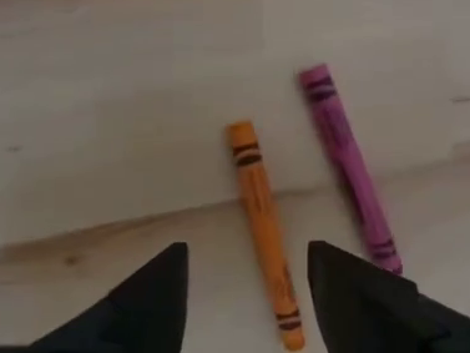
Q1. If a divider is placed between the orange crayon at (253, 178) and the magenta crayon at (335, 135), on which side of it in the image does the magenta crayon at (335, 135) end up, left or right?
A1. right

Q2. To approach the magenta crayon at (335, 135) from the side away from the orange crayon at (253, 178), do I come in from the right or left, in the camera view?
A2. right

